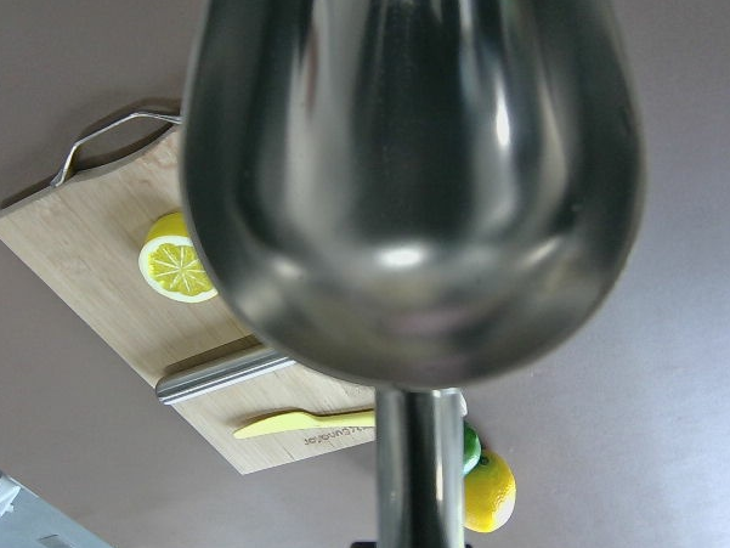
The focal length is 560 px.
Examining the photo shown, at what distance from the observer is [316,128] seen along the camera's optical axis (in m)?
0.137

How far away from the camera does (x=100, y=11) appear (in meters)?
0.316

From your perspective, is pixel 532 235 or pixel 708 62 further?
pixel 708 62

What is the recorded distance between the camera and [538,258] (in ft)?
0.454

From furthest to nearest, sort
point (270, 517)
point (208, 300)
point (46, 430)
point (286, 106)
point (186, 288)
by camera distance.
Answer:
point (270, 517) → point (46, 430) → point (208, 300) → point (186, 288) → point (286, 106)

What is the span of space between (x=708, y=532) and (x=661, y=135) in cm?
52.1

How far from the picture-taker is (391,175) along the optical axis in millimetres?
135

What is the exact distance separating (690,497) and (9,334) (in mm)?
685

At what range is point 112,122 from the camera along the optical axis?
0.347m

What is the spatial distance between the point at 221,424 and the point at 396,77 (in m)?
0.442

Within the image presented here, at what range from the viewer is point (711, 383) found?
48.9cm

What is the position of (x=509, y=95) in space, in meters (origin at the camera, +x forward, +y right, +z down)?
(0.142, 0.037, -0.045)

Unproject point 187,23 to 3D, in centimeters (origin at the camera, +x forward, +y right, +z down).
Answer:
(31.9, -10.1, -14.3)

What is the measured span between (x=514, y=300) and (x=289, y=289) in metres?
0.054

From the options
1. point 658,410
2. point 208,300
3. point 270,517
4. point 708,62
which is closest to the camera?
point 708,62

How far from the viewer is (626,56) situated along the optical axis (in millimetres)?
318

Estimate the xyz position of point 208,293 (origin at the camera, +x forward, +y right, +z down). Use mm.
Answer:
(392, -109, 14)

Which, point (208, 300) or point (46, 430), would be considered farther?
point (46, 430)

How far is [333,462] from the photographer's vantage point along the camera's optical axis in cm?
57.7

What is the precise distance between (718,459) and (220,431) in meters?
0.486

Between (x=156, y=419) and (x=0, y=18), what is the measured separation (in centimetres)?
36.2

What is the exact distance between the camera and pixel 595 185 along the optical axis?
5.90 inches
